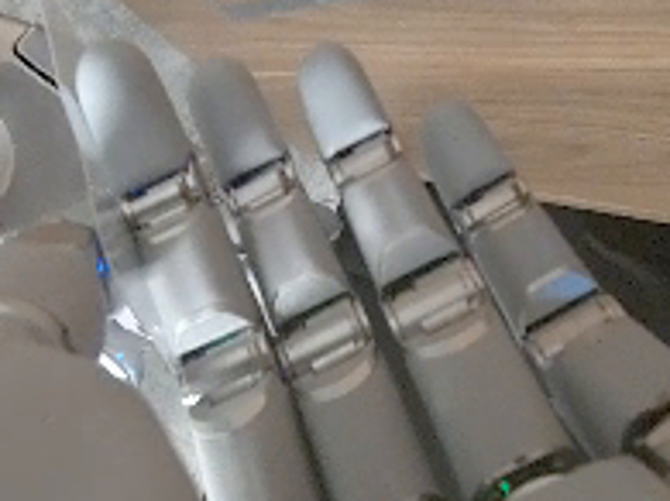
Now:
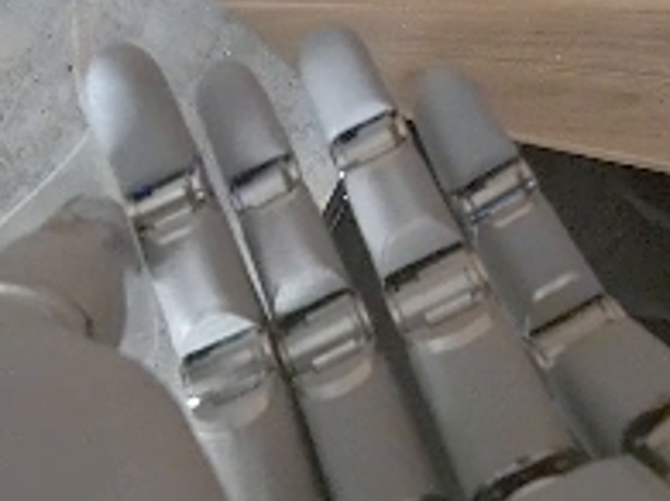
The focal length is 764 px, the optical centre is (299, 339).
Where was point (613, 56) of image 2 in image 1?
[557, 110]
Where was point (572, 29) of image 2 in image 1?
[518, 87]
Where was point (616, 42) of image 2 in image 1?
[557, 98]
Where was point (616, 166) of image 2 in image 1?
[576, 210]
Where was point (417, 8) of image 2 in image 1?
[382, 73]
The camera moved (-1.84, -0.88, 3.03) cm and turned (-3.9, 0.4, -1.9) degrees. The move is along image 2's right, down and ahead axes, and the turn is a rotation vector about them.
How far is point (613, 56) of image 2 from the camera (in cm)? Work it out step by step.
Match in image 1: (557, 110)
Lens distortion: small, but non-square pixels can throw off triangulation
Depth by eye: about 44.7 cm
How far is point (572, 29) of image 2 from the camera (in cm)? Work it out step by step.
Match in image 1: (518, 87)
Lens distortion: small, but non-square pixels can throw off triangulation
Depth by eye: about 44.9 cm
